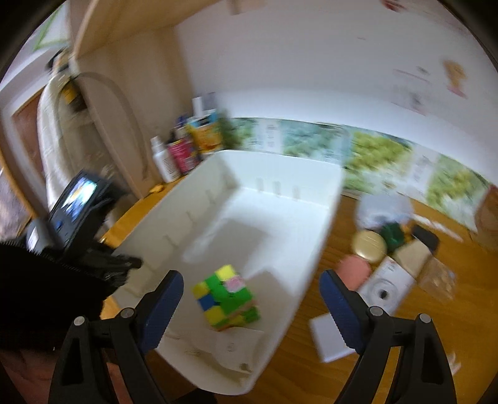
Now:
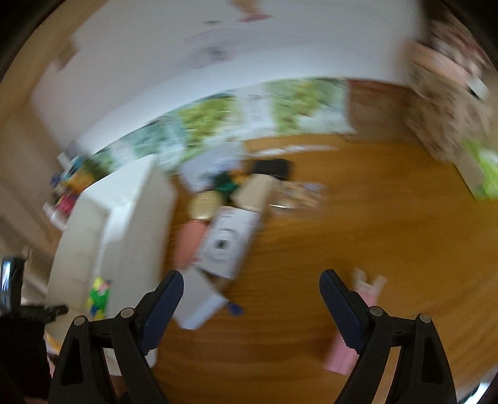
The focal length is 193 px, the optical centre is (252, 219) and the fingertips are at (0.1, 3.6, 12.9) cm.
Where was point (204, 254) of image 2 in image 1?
[367, 297]
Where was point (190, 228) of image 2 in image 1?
[353, 263]
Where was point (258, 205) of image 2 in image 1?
[415, 271]
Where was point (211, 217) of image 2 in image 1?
[377, 262]
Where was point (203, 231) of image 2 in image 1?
[368, 274]
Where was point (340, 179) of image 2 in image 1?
[461, 272]
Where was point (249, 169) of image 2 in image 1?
[411, 231]
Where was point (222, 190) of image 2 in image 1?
[389, 240]
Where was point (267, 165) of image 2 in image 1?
[424, 234]
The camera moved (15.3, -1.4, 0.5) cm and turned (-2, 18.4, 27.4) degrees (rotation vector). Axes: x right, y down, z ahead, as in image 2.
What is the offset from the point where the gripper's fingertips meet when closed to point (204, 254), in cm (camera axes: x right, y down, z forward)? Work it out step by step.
Same point in image 1: (367, 297)
Lens distortion: too large to triangulate
Depth by eye: about 22.2 cm
Right of the camera: about -5.7 cm
Down from the camera: about 4.1 cm
Offset = (right, down, depth) - fingertips = (-5.7, 4.1, 22.2) - (0.1, 3.6, 12.9) = (-5.8, 0.5, 9.3) cm
Between the fingers? no
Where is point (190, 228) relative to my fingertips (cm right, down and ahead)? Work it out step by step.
Same point in image 1: (353, 263)
Lens distortion: too large to triangulate
Depth by eye: about 25.3 cm
Right of the camera: about -8.4 cm
Down from the camera: about 1.2 cm
Offset = (right, down, depth) - fingertips = (-8.4, 1.2, 25.3) - (0.1, 3.6, 12.9) = (-8.5, -2.4, 12.4) cm
Between the fingers? no
